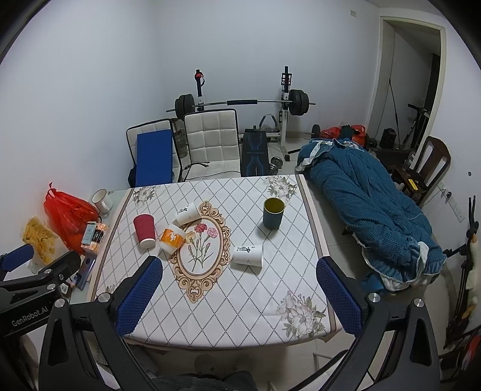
If the white mug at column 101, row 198 were picked up and set down at the white cup at column 244, row 254, it would have traveled across the image to the right.
Taking the dark blue-grey cup at column 274, row 207 as reference, the white mug appears on the left side in the photo.
